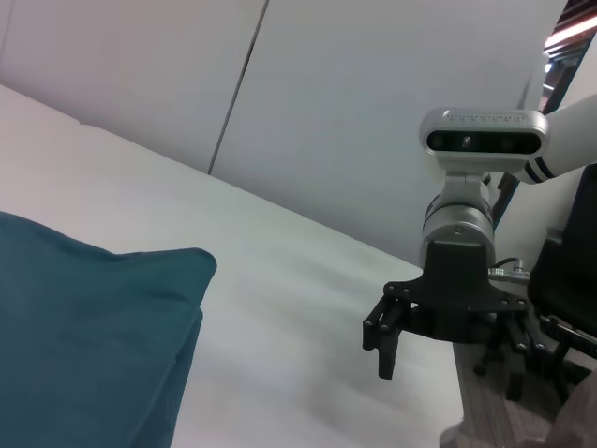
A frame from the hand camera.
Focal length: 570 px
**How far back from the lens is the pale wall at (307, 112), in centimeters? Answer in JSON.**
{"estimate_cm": 86.0}

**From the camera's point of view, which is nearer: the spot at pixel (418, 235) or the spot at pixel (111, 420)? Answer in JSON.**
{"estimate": "spot at pixel (111, 420)"}

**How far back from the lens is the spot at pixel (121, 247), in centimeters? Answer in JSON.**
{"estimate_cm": 51.5}

